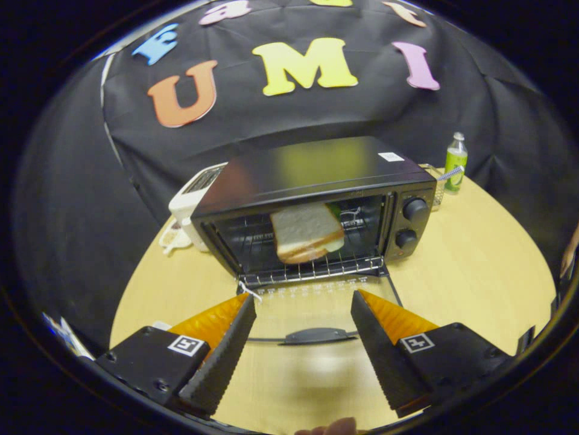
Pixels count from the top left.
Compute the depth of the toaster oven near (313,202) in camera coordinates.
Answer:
209mm
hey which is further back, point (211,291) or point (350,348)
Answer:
point (211,291)
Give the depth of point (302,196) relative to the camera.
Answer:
207mm
